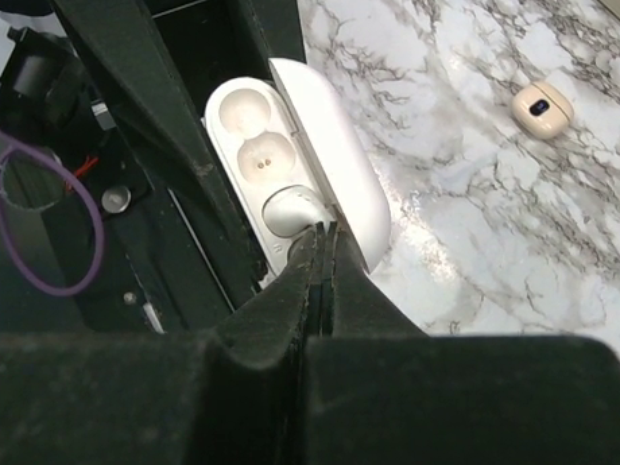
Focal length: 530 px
### How far forward is the earbud near column 294, row 209, measured from the fingertips along where the gripper points?
7 millimeters

### How far apart sideways are the gripper tips and the earbud near column 294, row 209, and in what direction?
left by 9 millimeters

### If the gripper moves 43 millimeters in the direction it points, is it still short of the white charging case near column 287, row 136, or not?
no

### Estimate the left/right move needed to align the gripper with the white charging case.
left by 12 millimeters

